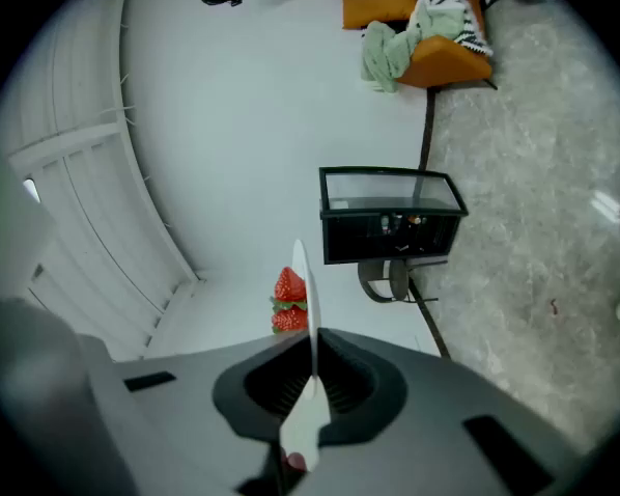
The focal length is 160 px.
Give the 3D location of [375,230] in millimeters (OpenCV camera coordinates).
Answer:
(556, -145, 1258)

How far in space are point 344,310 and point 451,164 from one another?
1.58m

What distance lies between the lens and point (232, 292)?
5.565 feet

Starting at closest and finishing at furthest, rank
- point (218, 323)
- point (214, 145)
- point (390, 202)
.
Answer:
point (390, 202), point (214, 145), point (218, 323)

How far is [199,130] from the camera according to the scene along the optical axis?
954 mm

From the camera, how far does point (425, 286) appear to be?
1.39 metres

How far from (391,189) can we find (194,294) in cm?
234.6

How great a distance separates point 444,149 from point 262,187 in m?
1.58

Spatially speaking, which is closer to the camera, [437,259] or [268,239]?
[437,259]

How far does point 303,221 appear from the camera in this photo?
1.49 m

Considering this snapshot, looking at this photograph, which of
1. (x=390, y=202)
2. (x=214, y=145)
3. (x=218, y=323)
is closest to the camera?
(x=390, y=202)

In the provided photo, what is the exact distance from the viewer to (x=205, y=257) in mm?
1733

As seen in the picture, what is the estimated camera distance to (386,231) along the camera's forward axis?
1244 millimetres

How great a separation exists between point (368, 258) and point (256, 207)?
1.07m

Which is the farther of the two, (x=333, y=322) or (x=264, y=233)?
(x=264, y=233)

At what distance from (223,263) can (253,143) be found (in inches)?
53.97

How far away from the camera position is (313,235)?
1.58m

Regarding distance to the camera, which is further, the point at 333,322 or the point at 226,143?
the point at 333,322

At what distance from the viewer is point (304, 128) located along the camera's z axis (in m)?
1.02

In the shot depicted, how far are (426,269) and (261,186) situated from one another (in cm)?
177.1

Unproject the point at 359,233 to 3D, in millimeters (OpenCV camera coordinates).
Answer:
(415, -119, 1282)

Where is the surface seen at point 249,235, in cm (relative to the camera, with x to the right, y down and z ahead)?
(-62.5, -13.3, 156.0)

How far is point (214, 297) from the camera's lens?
1.65 m
